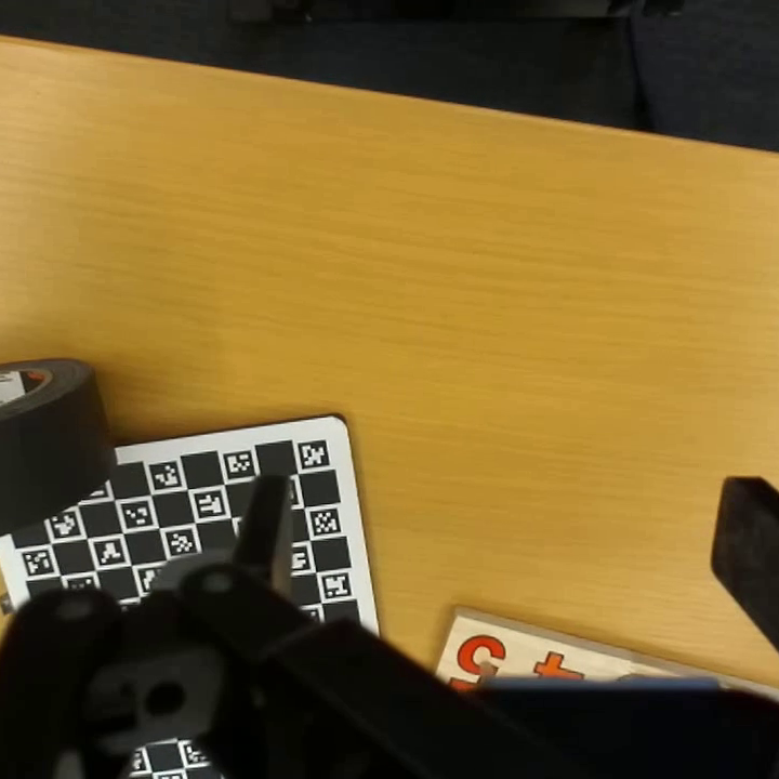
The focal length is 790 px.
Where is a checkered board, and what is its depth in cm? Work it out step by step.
Location: (163, 512)
Endpoints: (3, 573), (361, 522)
Size in the image = sqrt((361 - 3)**2 + (573 - 522)**2) = 362 px
Real size ~ 20.1 cm
Depth = focal length * real size / size in the image = 790 * 20.1 / 362 = 43.9 cm
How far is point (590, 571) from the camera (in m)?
0.45
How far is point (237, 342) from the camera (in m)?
0.41
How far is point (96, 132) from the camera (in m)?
0.38
